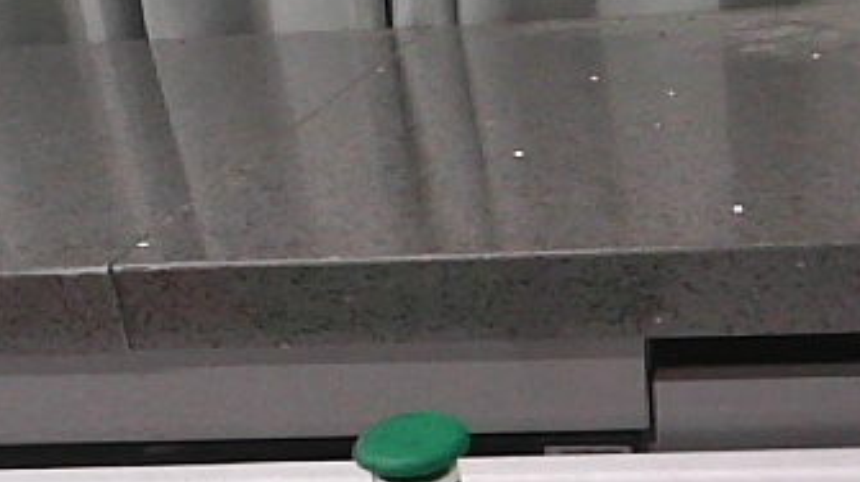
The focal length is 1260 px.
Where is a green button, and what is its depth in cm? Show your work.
Pixel: (422, 444)
Endpoints: (355, 446), (465, 446)
Size in the image = 465 - 355 = 110 px
Physical size ≈ 3.7 cm
Distance = focal length · physical size / size in the image = 1260 · 3.7 / 110 = 42.4 cm
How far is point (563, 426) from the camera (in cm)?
57.2
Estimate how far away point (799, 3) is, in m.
1.01
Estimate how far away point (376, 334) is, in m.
0.54
